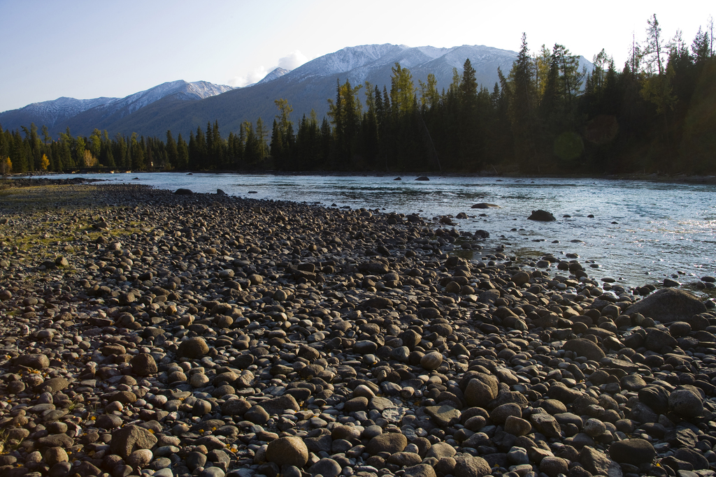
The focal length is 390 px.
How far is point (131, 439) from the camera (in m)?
2.725
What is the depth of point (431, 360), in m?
4.223
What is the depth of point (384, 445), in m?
2.895
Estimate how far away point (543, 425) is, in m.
3.158
